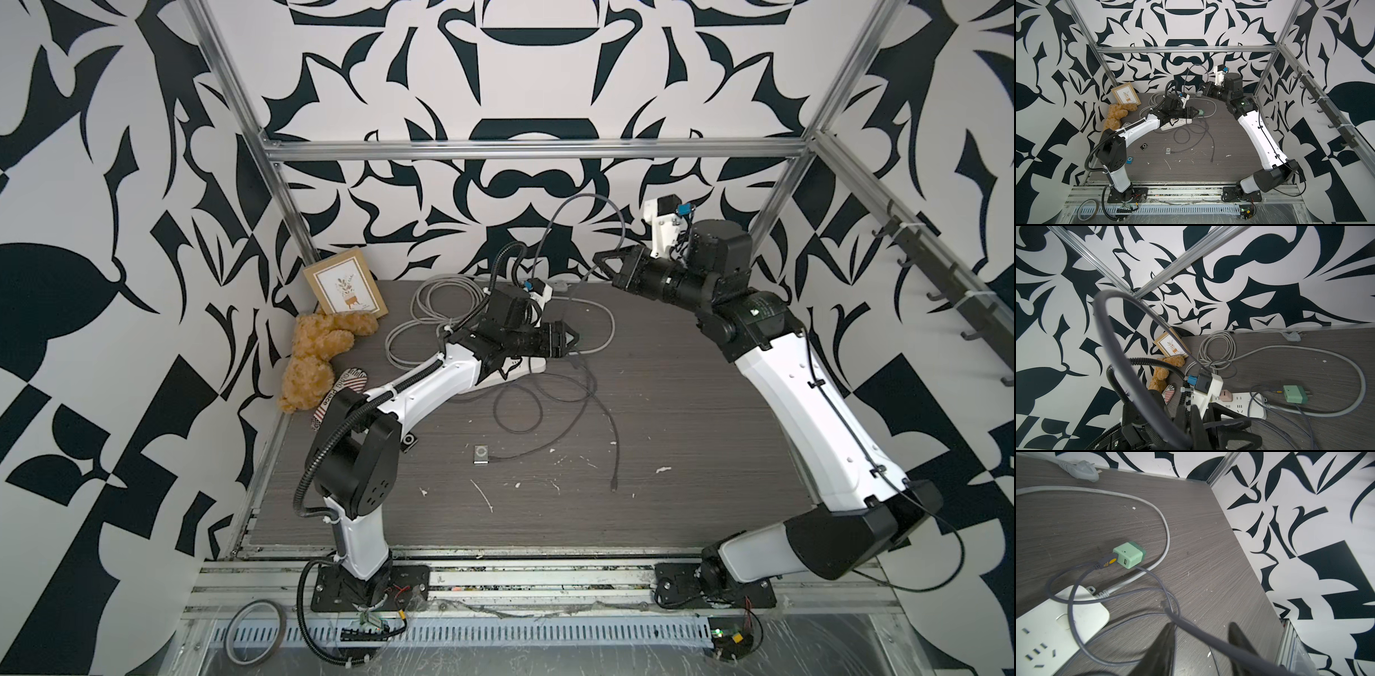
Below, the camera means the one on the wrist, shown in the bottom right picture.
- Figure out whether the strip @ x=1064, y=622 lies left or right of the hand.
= left
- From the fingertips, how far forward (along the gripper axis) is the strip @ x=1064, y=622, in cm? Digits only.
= 5
